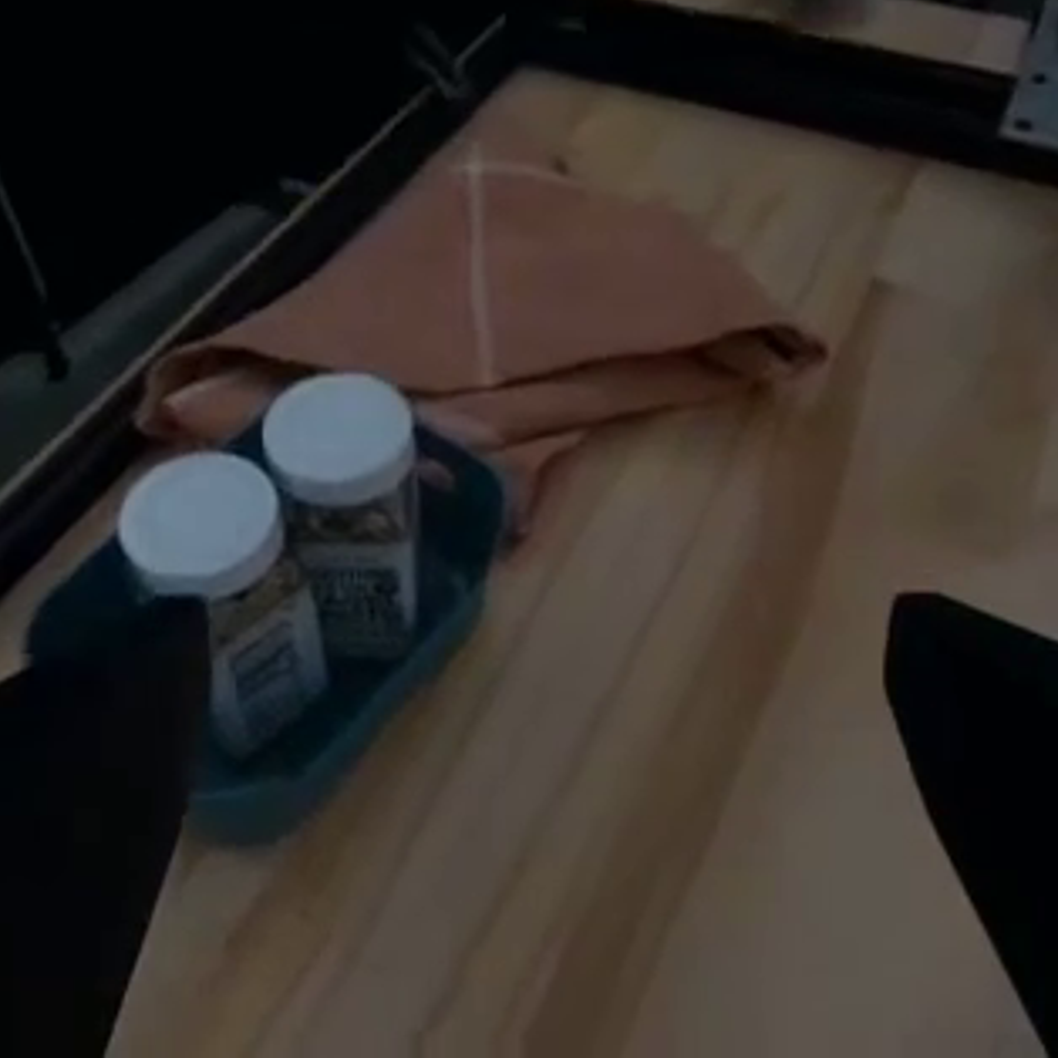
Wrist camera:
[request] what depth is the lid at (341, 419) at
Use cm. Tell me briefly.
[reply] Maybe 33 cm.
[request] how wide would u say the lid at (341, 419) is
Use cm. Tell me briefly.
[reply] Roughly 4 cm.
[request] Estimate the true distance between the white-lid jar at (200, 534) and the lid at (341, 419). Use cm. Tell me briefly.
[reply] They're about 6 cm apart.
